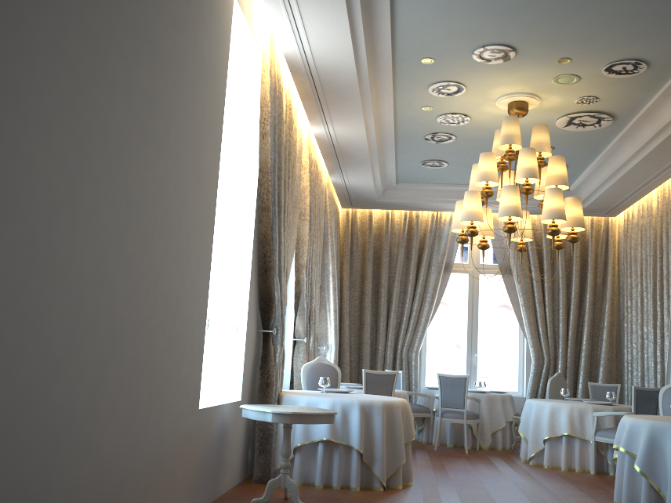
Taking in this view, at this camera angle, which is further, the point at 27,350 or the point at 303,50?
the point at 303,50

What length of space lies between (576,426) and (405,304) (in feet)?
14.4

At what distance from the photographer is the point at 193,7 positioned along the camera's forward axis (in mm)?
4580

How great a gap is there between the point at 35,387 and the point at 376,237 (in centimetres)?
1068

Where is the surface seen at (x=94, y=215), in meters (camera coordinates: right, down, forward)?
(-1.14, -0.17, 3.25)

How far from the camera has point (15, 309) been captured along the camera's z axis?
8.57ft

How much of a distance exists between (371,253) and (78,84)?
10.1 meters

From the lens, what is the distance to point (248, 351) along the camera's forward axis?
664 cm

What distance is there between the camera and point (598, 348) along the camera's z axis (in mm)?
12535

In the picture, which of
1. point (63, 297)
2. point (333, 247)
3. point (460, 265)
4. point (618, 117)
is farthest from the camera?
point (460, 265)

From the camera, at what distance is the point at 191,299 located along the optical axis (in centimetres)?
480

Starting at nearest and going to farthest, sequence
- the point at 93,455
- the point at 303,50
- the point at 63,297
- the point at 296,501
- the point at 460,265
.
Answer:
the point at 63,297 → the point at 93,455 → the point at 296,501 → the point at 303,50 → the point at 460,265

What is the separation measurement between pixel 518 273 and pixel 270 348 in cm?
689

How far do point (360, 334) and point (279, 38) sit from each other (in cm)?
755

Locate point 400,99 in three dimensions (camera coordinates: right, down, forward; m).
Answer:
(0.77, -1.82, 8.33)

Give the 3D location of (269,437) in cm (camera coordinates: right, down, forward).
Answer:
(-63, 178, 664)

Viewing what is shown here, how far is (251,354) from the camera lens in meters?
6.79

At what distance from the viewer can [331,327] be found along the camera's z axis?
1151 centimetres

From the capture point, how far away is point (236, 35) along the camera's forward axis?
633cm

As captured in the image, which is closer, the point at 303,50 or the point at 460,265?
the point at 303,50

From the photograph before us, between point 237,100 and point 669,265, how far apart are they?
7.04m

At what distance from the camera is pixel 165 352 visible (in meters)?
4.32

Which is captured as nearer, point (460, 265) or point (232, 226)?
point (232, 226)
